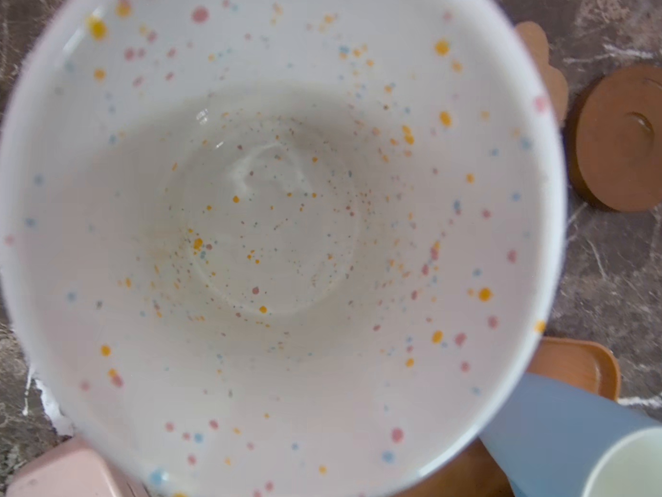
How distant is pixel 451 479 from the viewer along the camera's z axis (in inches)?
11.39

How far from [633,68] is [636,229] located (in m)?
0.124

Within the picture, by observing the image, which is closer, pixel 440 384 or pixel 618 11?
pixel 440 384

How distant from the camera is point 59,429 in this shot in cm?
20.7

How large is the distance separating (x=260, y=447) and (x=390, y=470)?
0.084ft

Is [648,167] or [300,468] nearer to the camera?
[300,468]

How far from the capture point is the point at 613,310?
32.7 cm

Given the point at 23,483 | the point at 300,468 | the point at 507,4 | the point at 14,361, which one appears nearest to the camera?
the point at 300,468

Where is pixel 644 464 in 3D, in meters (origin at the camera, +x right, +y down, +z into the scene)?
(0.186, 0.123, 0.225)

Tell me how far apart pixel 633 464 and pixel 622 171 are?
207mm

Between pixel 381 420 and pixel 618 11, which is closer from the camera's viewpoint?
pixel 381 420

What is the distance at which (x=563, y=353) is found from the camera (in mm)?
310

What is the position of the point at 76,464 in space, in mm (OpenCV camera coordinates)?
(-168, 134, 185)

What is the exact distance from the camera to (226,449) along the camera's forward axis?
6.1 cm

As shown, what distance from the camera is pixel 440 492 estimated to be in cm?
28.7

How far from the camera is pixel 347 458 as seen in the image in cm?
6.3

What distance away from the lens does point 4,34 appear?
189 millimetres

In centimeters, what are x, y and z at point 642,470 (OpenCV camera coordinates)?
(18.6, 12.7, 22.5)

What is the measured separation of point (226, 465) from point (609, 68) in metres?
0.396

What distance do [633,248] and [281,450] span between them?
1.246 feet

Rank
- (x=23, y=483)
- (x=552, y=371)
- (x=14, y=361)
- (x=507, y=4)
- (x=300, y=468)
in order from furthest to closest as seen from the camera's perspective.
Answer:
(x=552, y=371) → (x=507, y=4) → (x=14, y=361) → (x=23, y=483) → (x=300, y=468)

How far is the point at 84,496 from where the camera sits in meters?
0.186
